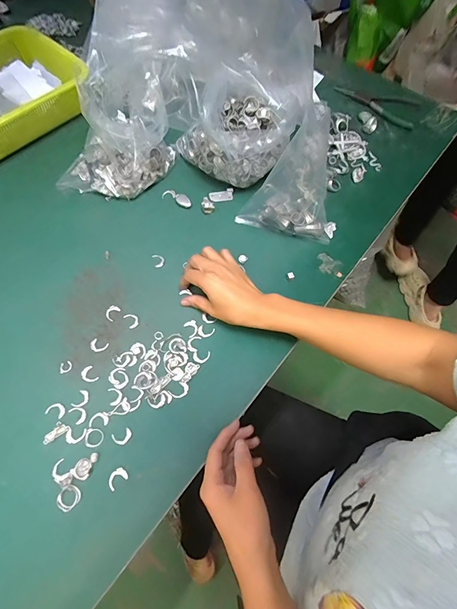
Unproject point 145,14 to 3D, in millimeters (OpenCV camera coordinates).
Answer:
(-127, -449, 540)

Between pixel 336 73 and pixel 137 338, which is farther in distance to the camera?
pixel 336 73

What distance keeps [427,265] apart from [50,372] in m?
1.337

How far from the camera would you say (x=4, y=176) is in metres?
0.564

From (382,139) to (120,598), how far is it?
4.094ft

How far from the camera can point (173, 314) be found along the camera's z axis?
18.24 inches

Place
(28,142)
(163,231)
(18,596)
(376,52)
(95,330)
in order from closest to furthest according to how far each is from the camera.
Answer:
(18,596)
(95,330)
(163,231)
(28,142)
(376,52)

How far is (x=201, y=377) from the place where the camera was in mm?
428

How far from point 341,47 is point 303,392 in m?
1.508

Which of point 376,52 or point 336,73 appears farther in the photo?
point 376,52

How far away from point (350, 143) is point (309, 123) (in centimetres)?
8.2

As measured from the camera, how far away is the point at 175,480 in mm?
383

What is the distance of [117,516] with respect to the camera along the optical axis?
1.185 feet

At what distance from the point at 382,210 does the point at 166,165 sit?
362 mm

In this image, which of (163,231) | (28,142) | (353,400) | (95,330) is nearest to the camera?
(95,330)

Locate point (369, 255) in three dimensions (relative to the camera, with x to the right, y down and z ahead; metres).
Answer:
(0.499, -0.174, 1.194)

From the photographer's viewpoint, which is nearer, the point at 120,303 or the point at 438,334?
the point at 438,334

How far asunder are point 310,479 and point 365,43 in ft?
5.463

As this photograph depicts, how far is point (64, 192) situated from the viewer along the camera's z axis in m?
0.557

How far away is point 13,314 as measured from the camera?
0.462 m

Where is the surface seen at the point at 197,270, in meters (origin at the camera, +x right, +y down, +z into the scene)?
(-0.040, -0.043, 0.442)

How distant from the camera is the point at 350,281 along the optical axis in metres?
1.231

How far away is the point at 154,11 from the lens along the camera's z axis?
534mm
